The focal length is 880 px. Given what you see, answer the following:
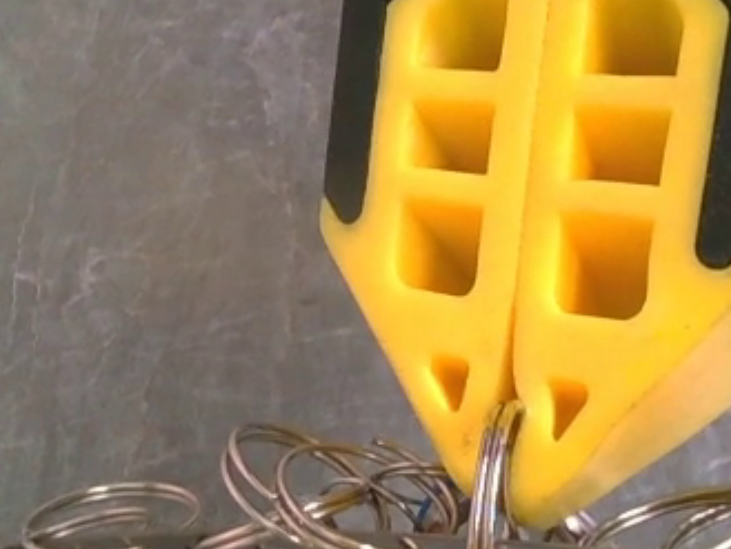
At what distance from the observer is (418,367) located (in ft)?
0.33

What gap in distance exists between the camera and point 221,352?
1.229 feet

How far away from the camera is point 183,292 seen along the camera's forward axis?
1.310ft

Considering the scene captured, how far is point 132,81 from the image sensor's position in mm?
503

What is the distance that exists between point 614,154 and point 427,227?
24 millimetres

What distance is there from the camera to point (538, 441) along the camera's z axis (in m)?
0.09

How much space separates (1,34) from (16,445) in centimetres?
28.9

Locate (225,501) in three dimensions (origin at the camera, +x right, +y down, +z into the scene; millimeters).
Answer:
(-51, 84, 330)

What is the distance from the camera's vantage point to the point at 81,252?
422 millimetres

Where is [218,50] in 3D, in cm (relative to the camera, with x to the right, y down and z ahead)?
(-8.1, -12.7, 51.5)

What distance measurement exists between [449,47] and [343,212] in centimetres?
2.4

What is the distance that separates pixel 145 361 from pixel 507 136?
0.997ft

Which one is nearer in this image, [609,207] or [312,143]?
[609,207]

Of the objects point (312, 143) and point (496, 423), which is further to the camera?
point (312, 143)

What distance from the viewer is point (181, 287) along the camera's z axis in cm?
40.0

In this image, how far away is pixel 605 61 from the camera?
0.09 metres

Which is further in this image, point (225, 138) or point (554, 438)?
point (225, 138)

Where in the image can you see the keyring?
[492,518]
